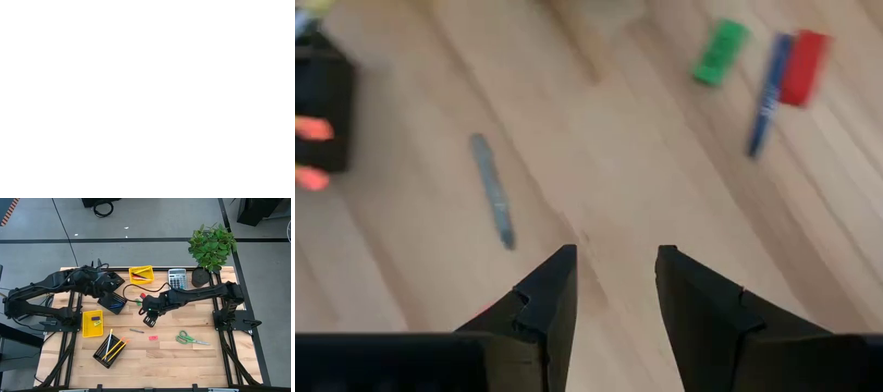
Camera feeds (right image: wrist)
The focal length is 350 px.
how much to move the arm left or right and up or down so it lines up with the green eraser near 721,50 3.2 inches right / 2.6 inches up
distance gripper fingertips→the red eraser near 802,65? approx. 8.5 inches
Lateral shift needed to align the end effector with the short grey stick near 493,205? 3.1 inches left
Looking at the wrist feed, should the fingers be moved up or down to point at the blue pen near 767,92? up
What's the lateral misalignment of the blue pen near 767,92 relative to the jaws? 4.4 inches right
